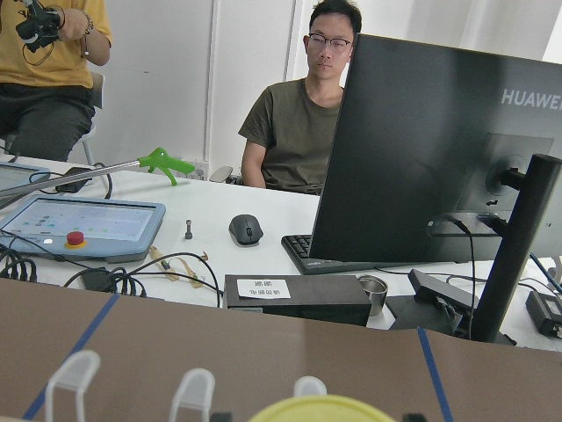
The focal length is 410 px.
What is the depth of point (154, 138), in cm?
241.5
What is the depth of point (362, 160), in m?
0.539
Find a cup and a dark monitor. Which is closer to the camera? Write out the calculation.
Cup: at (375, 287), depth: about 73.2 cm
Dark monitor: at (435, 122), depth: about 53.0 cm
Depths: 53.0 < 73.2
Closer: dark monitor
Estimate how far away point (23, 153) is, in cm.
128.4
